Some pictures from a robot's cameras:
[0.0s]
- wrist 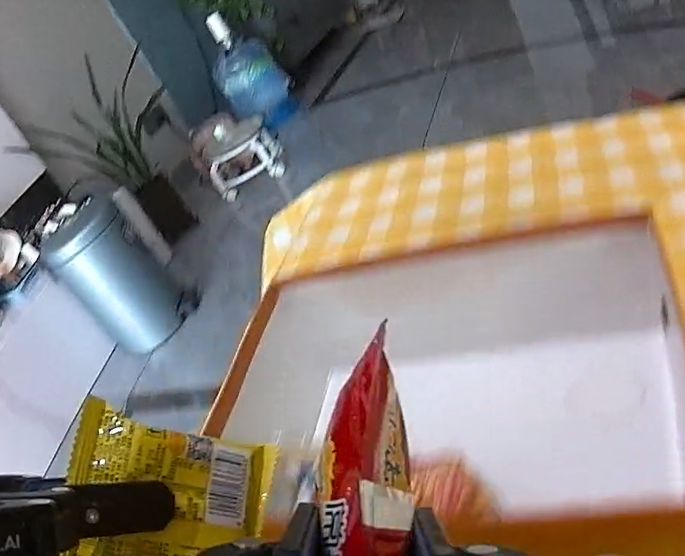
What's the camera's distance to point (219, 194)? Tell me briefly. The picture puts point (219, 194) at a depth of 2.19 m.
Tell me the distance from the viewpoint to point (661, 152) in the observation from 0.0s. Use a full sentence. Seen from the camera, point (661, 152) in the observation from 0.0s lies at a depth of 0.57 m.
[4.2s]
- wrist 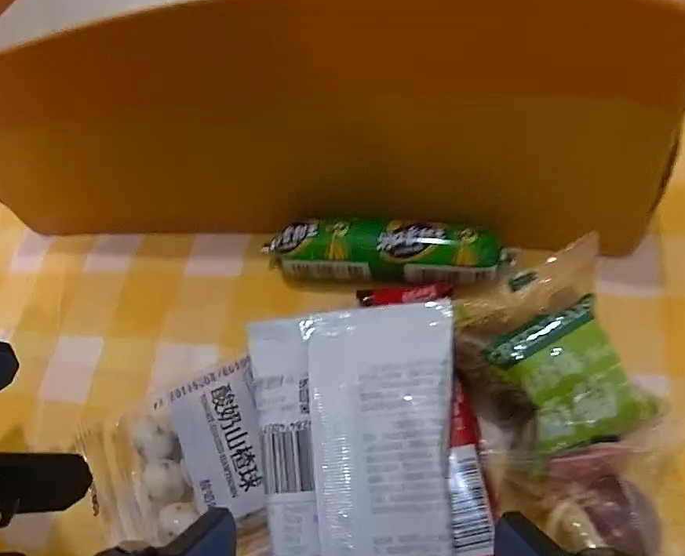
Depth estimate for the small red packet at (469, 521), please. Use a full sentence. The depth of the small red packet at (469, 521) is 0.15 m.
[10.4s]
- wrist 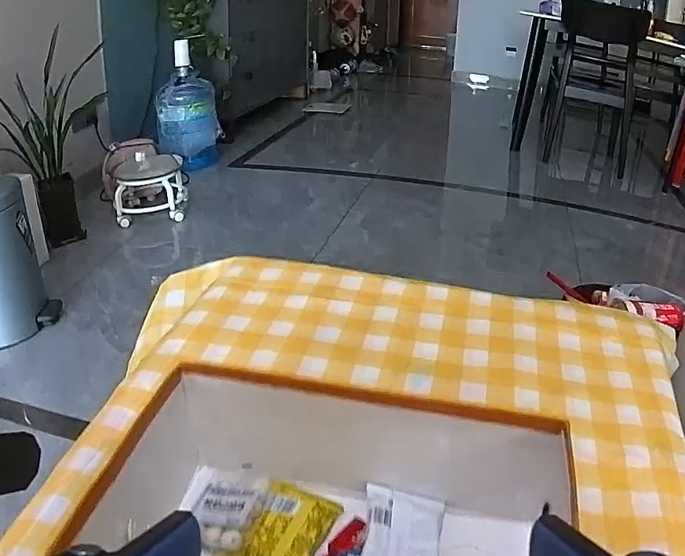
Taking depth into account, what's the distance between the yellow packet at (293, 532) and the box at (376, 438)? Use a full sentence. distance from the yellow packet at (293, 532) to the box at (376, 438) is roughly 0.09 m
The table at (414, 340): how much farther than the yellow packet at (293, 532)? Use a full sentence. In this image, the table at (414, 340) is behind the yellow packet at (293, 532) by roughly 0.25 m.
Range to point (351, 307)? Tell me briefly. Point (351, 307) has a depth from the camera of 0.72 m.
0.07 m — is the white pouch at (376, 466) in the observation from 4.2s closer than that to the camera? No.
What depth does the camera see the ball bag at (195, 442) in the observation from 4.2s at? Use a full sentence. The distance between the lens and the ball bag at (195, 442) in the observation from 4.2s is 0.19 m.
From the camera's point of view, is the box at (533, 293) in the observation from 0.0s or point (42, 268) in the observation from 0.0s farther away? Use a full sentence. Comparing the box at (533, 293) in the observation from 0.0s and point (42, 268) in the observation from 0.0s, the more distant object is point (42, 268) in the observation from 0.0s.
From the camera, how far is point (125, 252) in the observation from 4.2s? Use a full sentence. The camera sees point (125, 252) in the observation from 4.2s at a depth of 0.26 m.
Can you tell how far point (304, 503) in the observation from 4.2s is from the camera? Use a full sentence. The range from the camera to point (304, 503) in the observation from 4.2s is 0.16 m.
